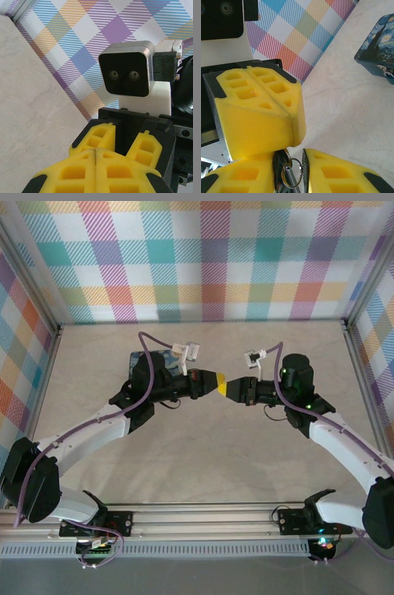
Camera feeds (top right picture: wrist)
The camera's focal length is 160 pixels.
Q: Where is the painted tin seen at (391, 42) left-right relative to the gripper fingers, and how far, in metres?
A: Should be 0.214 metres to the right.
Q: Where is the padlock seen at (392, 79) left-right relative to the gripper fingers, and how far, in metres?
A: Should be 0.230 metres to the right.
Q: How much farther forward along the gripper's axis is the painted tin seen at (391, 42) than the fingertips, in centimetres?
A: 27.5 centimetres along the approach axis.
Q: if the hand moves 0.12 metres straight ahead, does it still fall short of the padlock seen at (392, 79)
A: Yes
